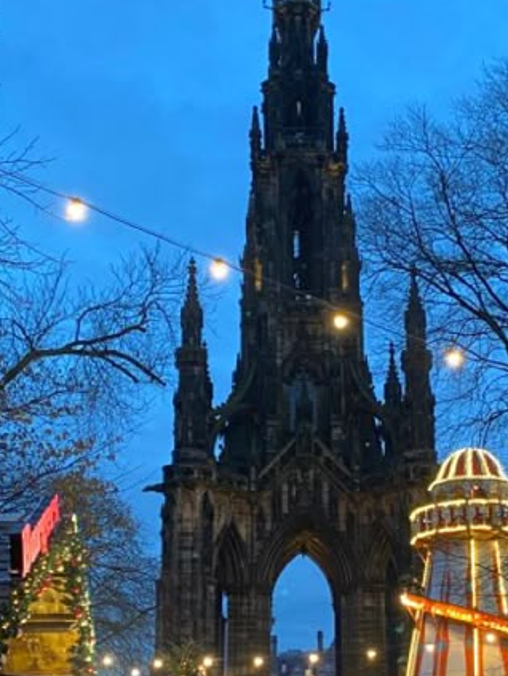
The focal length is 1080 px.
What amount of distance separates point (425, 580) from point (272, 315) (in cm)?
3704

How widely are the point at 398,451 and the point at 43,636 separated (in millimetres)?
46395

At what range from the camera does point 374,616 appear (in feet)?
179

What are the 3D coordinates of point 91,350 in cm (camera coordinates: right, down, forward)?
(-170, 16, 1178)

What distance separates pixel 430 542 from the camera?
2564 cm

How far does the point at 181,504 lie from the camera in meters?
55.5

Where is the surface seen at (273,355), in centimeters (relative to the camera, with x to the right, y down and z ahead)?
(117, 106, 6190)

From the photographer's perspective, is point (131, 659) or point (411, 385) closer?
point (131, 659)

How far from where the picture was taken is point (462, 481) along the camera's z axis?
999 inches

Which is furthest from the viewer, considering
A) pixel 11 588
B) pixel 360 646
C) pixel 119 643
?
pixel 360 646

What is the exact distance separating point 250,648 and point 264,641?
2.84 feet

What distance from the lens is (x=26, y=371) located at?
1699 centimetres

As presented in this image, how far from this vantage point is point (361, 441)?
5975 cm

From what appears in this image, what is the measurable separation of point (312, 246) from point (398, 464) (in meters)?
15.3

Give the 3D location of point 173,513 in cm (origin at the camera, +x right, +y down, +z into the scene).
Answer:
(-415, 908, 5571)

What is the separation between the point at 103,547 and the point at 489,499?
898 cm

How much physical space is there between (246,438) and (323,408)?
4.61 m

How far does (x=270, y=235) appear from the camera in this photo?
6442 cm

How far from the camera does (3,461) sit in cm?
2275

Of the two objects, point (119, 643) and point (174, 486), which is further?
point (174, 486)

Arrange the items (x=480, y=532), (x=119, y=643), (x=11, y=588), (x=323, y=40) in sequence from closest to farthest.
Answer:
(x=11, y=588) < (x=480, y=532) < (x=119, y=643) < (x=323, y=40)

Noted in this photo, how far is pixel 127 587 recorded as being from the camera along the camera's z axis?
1747 inches

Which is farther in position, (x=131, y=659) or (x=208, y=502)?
(x=208, y=502)
